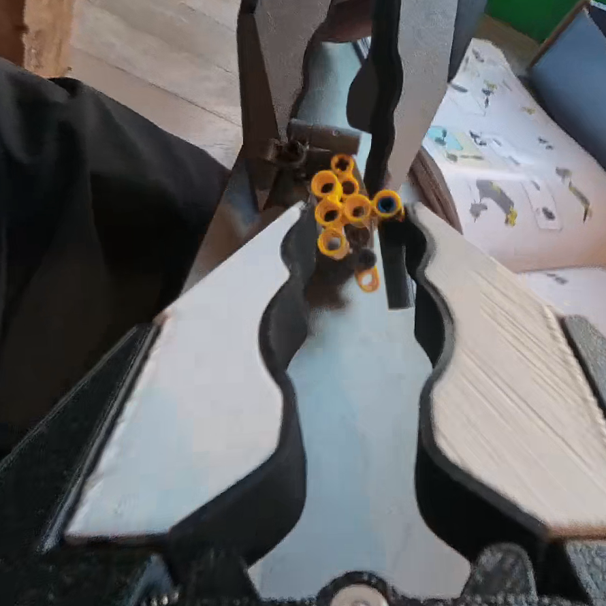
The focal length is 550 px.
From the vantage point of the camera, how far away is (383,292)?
8.62 inches

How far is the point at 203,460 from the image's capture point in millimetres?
74

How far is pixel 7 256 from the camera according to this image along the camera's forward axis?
272 mm

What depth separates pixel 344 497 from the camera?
0.569 ft

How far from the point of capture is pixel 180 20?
1306mm

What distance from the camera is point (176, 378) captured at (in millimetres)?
87
